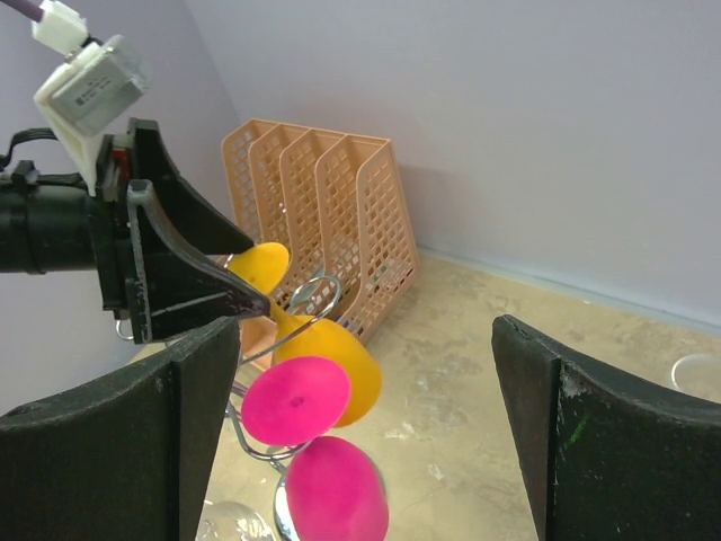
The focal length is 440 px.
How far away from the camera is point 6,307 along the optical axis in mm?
701

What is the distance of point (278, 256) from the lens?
0.336 meters

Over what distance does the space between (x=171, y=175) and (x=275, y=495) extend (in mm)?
466

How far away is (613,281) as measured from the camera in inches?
26.77

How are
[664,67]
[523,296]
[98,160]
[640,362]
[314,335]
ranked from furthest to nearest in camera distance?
[523,296]
[640,362]
[664,67]
[314,335]
[98,160]

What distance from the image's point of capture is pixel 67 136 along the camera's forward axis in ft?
0.689

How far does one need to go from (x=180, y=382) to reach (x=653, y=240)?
65.8 centimetres

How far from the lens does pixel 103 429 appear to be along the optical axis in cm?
7.4

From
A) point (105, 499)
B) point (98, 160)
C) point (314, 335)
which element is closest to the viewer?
point (105, 499)

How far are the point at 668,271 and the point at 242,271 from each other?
585 millimetres

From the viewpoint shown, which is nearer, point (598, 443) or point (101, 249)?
point (598, 443)

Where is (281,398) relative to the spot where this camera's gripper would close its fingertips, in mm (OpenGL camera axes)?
(-58, -68, -153)

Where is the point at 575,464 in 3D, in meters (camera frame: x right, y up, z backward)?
(0.043, -0.039, -0.091)

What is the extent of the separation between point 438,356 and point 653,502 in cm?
63.0

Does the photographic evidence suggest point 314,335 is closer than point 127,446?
No

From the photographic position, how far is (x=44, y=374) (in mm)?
771

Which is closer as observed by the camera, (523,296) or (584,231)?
(584,231)

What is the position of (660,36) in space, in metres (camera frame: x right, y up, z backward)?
(0.295, 0.242, -0.440)

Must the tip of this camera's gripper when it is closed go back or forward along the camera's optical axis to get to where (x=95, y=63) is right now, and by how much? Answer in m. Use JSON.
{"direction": "forward", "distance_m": 0.050}

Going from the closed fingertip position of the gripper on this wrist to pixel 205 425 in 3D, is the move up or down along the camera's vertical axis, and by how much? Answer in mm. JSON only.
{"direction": "down", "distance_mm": 25}

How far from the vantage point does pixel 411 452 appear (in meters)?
0.596

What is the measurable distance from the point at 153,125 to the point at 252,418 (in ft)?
0.674

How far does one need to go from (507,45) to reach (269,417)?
50.2 cm

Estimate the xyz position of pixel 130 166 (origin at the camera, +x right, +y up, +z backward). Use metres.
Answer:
(-0.144, 0.067, -0.265)

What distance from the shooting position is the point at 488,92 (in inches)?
23.22

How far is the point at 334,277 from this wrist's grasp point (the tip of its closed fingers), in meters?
0.599

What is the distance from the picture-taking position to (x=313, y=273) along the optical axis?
83.4 centimetres
